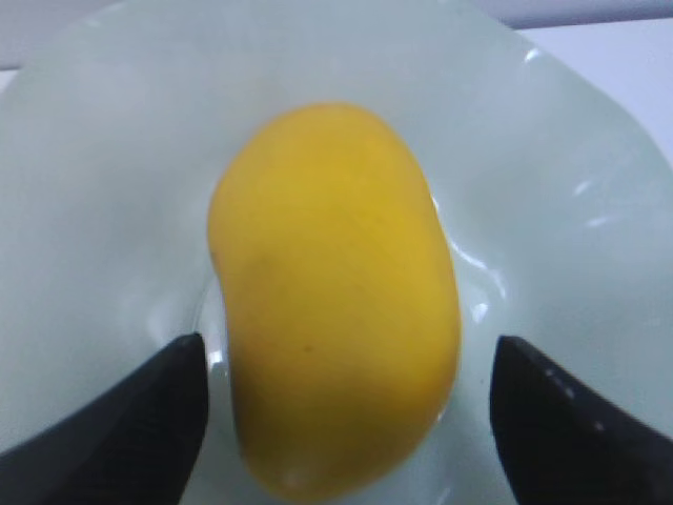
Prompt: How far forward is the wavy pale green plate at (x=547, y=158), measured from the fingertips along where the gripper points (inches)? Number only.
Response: 2.8

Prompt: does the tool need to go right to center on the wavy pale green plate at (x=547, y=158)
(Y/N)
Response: Y

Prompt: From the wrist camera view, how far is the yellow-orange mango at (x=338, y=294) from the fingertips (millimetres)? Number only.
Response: 23

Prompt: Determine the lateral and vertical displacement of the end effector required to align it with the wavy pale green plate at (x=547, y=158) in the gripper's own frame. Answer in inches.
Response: right by 2.6, then up by 1.5

